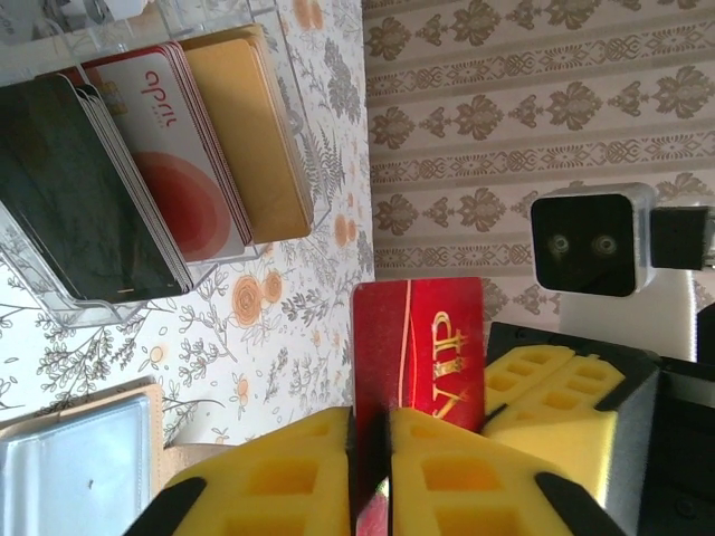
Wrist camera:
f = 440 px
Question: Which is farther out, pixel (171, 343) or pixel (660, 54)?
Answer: Pixel (660, 54).

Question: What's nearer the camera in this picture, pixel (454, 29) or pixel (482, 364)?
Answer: Pixel (482, 364).

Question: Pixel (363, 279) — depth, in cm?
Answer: 61.2 centimetres.

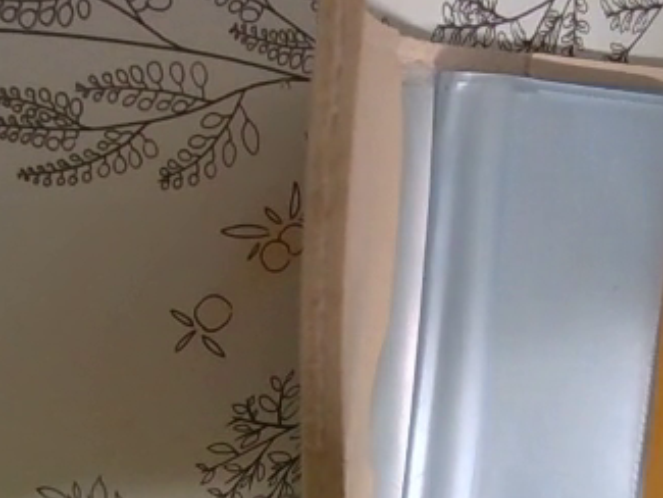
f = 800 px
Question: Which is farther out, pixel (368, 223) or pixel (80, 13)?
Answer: Pixel (368, 223).

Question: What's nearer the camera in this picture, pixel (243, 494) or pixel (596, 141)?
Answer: Pixel (243, 494).

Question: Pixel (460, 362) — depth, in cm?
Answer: 13.8 centimetres.

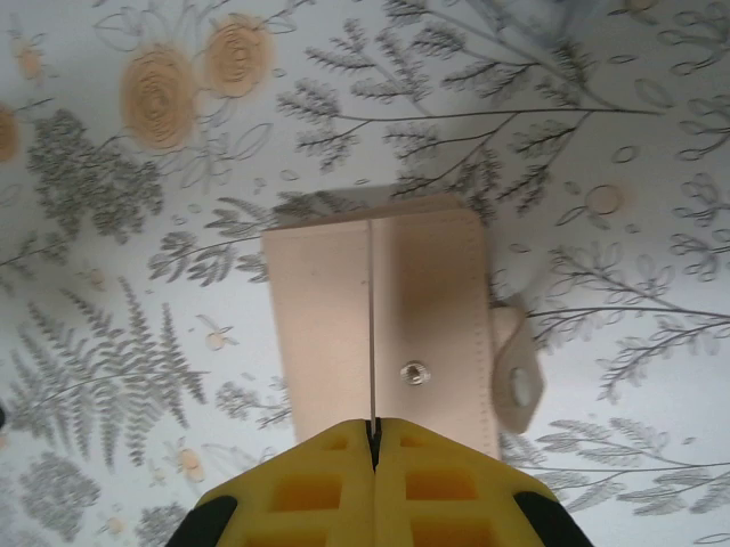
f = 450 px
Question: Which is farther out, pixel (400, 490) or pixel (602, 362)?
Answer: Pixel (602, 362).

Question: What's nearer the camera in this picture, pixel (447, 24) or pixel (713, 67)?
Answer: Pixel (713, 67).

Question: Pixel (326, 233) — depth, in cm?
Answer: 14.5 centimetres.

